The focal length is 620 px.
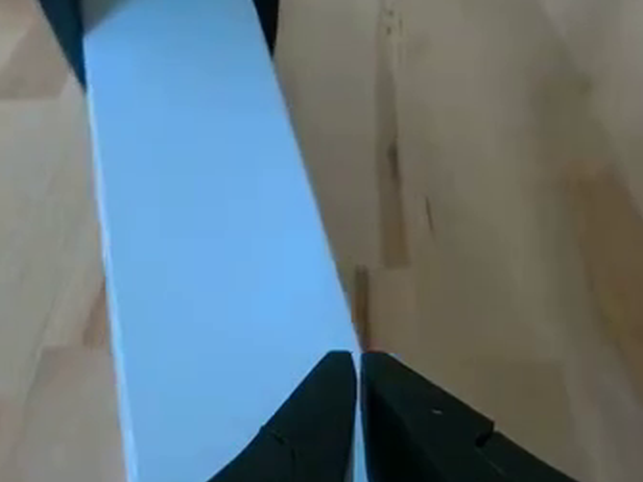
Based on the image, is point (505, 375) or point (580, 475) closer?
point (580, 475)

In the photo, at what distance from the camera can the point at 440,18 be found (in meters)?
0.364

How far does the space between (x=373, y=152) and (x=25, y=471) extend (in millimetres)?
186

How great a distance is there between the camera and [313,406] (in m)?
0.080

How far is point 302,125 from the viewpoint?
29.8cm

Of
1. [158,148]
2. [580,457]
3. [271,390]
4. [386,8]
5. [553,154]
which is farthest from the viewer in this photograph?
[386,8]

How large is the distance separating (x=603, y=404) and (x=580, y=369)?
0.013 meters

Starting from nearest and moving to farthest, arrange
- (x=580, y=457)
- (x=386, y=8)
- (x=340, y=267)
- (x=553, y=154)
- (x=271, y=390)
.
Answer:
(x=271, y=390)
(x=580, y=457)
(x=340, y=267)
(x=553, y=154)
(x=386, y=8)

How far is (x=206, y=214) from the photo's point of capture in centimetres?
14.4

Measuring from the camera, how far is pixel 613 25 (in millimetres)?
347

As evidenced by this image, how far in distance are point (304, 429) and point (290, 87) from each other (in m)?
0.269

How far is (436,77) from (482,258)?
0.124m

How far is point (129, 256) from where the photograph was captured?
0.456 ft

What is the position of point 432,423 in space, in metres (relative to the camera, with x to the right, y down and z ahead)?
(0.014, 0.022, 0.076)

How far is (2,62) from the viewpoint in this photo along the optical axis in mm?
361

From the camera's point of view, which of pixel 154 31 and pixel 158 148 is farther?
pixel 154 31

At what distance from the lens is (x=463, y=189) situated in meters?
0.261

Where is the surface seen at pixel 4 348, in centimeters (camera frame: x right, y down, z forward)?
(-11.3, 3.8, 21.5)

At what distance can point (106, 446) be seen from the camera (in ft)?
0.612

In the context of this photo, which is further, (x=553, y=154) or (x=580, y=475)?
(x=553, y=154)

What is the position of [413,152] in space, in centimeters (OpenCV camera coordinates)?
(4.0, -3.9, 28.0)

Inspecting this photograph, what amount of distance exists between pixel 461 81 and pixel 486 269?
0.125 meters
